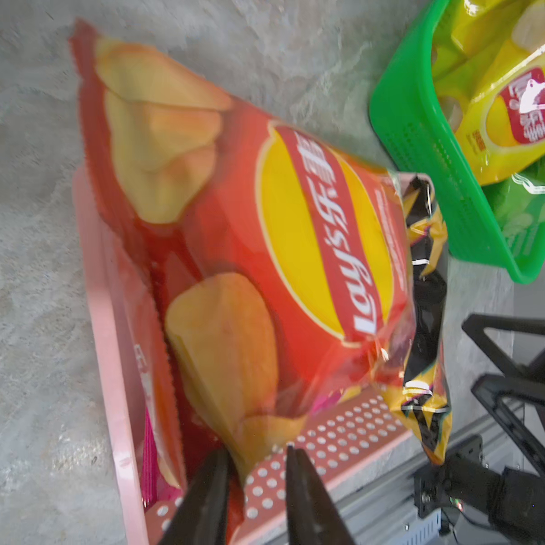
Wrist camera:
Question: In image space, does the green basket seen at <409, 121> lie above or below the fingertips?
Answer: above

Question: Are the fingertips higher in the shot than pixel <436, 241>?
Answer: no

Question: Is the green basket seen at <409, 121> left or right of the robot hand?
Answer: right

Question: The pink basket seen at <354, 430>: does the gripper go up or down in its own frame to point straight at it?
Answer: down

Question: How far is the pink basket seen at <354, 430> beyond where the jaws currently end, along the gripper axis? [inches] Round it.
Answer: 6

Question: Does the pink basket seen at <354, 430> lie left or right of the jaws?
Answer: right

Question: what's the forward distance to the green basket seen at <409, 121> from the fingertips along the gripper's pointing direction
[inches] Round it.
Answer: 12

